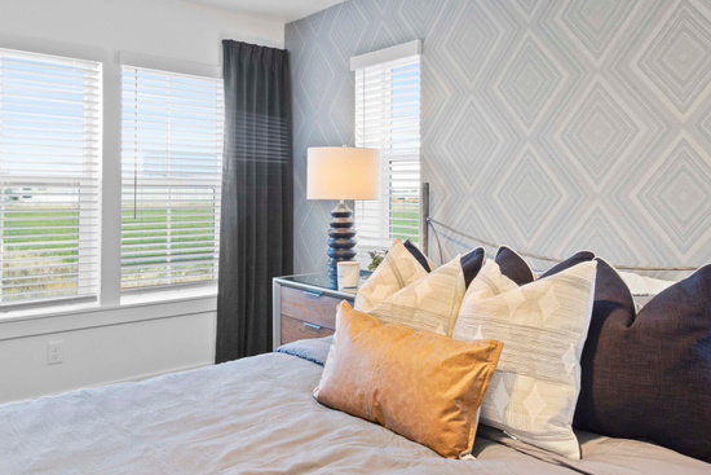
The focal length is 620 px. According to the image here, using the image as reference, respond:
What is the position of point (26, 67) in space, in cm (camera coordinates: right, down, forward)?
(-187, -98, 366)

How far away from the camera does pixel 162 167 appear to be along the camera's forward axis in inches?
164

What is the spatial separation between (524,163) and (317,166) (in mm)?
1174

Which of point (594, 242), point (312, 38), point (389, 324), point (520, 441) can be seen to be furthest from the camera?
point (312, 38)

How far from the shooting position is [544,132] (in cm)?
278

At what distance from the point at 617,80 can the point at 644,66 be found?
0.13 metres

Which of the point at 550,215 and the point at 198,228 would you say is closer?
the point at 550,215

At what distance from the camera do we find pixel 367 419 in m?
1.81

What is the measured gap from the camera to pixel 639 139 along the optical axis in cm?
241

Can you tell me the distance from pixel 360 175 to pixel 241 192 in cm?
123

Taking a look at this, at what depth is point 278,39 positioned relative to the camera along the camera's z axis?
4554 mm

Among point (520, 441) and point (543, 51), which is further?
point (543, 51)

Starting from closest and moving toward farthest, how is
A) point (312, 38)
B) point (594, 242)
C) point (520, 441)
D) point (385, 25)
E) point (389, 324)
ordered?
point (520, 441) < point (389, 324) < point (594, 242) < point (385, 25) < point (312, 38)

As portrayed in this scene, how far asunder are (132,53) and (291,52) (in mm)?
1117

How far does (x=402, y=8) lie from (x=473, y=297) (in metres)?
2.27

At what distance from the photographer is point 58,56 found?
3720 mm

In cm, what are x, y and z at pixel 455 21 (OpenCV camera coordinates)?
(54, -115, 320)

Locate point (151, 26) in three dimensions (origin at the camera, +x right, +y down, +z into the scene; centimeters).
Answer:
(-129, -136, 401)

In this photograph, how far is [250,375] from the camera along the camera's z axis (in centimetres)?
227

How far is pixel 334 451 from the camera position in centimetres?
160

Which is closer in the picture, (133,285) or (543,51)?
(543,51)

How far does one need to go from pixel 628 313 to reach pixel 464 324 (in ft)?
1.50

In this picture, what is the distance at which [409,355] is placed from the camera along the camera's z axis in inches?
68.9
